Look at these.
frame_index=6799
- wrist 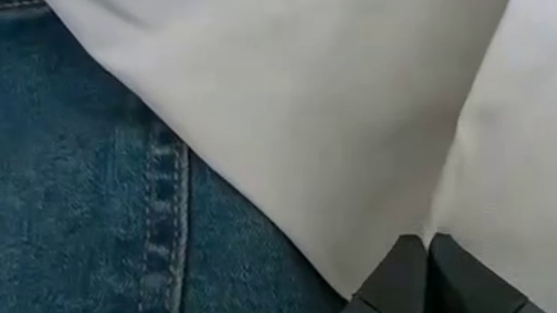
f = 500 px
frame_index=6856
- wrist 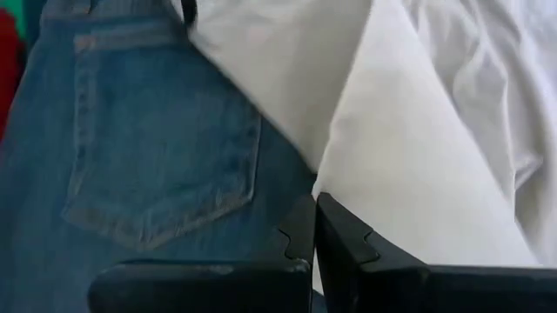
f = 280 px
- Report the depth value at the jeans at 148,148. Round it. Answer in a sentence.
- It's roughly 7 inches from the lens.
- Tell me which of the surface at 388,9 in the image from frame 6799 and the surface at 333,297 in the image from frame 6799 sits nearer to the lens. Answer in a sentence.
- The surface at 333,297 in the image from frame 6799 is closer to the camera.
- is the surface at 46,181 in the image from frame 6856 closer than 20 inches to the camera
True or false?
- True.
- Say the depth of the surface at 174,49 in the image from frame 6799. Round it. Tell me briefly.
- Approximately 6 inches.
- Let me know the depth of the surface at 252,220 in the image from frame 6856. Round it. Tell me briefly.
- Roughly 7 inches from the viewpoint.
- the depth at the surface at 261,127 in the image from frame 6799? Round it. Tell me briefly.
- About 6 inches.
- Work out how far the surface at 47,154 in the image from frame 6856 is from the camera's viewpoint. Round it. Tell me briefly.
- Approximately 7 inches.
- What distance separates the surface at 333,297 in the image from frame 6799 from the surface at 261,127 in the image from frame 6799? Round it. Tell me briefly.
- ~2 inches
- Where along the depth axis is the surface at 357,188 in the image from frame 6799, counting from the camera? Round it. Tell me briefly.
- About 5 inches from the camera.
